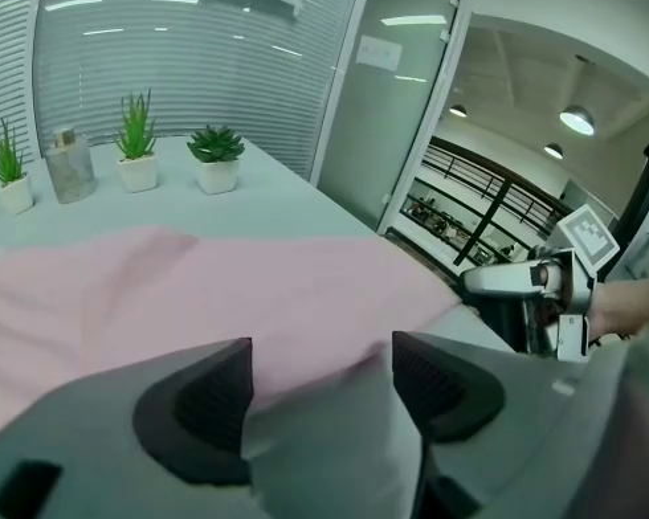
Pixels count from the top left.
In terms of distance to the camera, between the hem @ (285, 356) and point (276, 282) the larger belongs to point (276, 282).
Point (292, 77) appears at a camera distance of 58.1 centimeters.
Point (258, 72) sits 50.6 centimeters from the camera.
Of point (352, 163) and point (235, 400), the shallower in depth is point (235, 400).
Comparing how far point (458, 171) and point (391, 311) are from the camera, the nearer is point (391, 311).
